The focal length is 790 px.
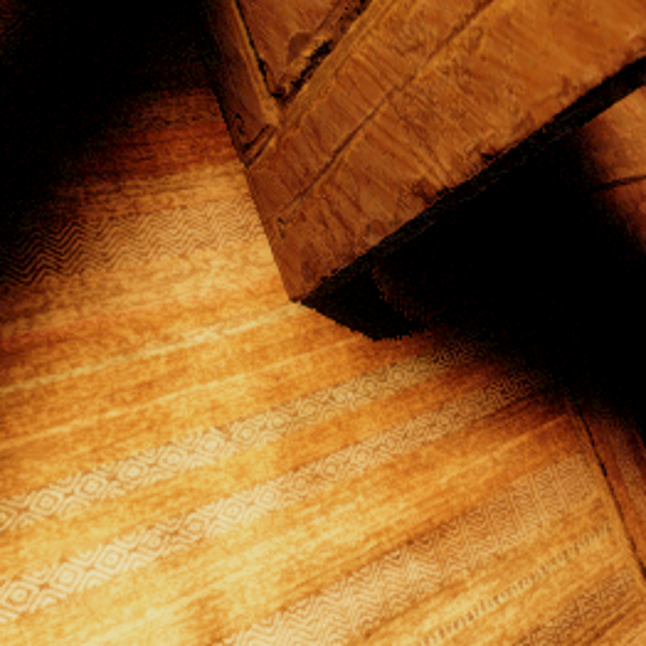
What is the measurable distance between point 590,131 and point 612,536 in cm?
93

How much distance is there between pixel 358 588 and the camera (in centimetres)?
124

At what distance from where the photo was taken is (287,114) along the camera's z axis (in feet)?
3.89

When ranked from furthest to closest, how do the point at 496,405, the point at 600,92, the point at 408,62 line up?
1. the point at 496,405
2. the point at 408,62
3. the point at 600,92

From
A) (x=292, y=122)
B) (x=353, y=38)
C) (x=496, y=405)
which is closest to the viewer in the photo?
(x=353, y=38)

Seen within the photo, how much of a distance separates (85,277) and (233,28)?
0.46 metres

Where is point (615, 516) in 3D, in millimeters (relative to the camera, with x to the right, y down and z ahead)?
(558, 359, 1489)

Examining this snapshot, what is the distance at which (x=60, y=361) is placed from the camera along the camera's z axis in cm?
115

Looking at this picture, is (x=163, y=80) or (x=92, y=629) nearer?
(x=92, y=629)

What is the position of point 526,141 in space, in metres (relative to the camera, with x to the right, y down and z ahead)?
(0.22, -0.19, 0.80)

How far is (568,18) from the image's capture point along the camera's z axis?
2.26 ft

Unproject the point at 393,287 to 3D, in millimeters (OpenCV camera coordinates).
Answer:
(131, -71, 1410)

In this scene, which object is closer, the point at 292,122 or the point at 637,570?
the point at 292,122

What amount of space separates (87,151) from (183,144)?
0.15m

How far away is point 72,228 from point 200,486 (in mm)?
425

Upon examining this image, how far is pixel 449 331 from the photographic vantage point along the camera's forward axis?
4.70 ft

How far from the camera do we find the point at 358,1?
0.98 meters

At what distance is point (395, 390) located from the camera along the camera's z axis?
1.36 meters

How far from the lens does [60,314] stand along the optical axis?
1167mm

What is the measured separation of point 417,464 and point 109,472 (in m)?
0.49

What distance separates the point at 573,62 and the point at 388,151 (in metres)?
0.32

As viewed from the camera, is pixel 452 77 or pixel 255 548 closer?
pixel 452 77

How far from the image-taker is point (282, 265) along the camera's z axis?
1.31 m
